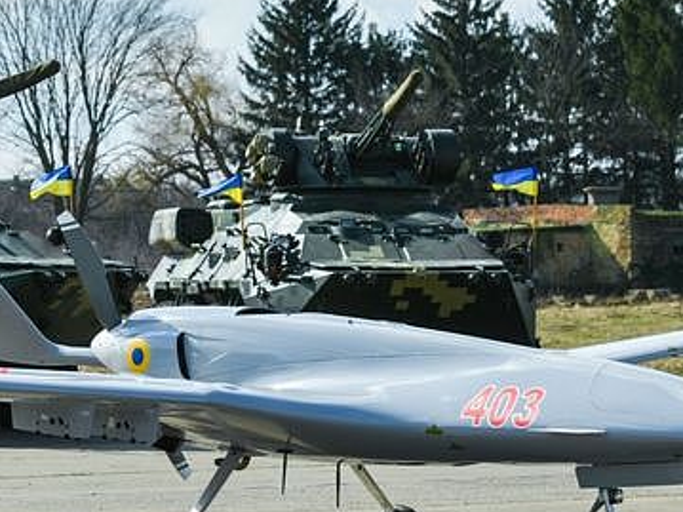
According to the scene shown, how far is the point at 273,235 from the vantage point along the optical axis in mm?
22726

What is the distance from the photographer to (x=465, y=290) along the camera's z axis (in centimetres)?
2135

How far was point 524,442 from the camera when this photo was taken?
9.65 m

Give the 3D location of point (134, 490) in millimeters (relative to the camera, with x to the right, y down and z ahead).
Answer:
(-1440, 1625, 14884)

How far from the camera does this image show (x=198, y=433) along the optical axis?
1077cm

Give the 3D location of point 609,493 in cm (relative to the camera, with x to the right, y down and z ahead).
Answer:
(121, 108, 973)

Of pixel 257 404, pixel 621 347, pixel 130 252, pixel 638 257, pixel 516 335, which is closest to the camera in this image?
pixel 257 404

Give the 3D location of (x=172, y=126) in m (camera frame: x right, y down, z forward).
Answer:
(-6.02, -4.60, 76.23)

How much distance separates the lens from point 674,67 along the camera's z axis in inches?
2864

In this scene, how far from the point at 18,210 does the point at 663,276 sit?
93.8 feet

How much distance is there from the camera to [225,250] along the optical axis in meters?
23.8

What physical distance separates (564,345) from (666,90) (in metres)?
39.5

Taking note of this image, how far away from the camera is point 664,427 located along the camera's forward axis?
9.30m

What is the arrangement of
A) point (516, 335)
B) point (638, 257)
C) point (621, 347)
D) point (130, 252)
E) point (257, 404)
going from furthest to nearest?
point (130, 252) > point (638, 257) > point (516, 335) > point (621, 347) > point (257, 404)

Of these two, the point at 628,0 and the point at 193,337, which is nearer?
the point at 193,337

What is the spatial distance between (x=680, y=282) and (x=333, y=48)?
22.6m

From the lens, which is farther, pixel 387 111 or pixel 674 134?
pixel 674 134

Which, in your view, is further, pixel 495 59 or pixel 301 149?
pixel 495 59

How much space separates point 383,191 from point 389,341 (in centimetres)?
1362

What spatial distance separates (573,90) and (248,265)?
191ft

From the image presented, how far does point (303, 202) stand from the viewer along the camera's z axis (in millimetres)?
23561

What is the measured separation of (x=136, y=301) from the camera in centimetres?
4901

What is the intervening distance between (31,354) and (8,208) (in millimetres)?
66358
